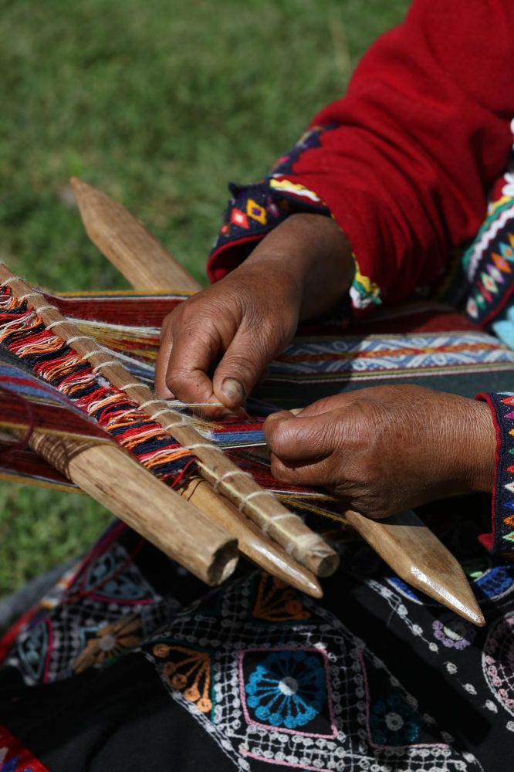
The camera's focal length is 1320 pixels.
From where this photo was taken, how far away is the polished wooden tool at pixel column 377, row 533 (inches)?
Its depth is about 34.3 in.
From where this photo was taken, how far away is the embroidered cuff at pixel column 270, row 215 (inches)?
Its depth is about 40.6 in.
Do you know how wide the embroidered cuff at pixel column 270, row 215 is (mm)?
Looks like 140 mm.
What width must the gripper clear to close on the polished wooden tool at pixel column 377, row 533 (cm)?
Best guess: 4.5 cm.
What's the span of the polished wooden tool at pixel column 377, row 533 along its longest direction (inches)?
Probably 15.7 in.
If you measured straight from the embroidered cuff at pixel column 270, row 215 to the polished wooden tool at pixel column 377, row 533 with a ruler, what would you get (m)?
0.290 m or so.
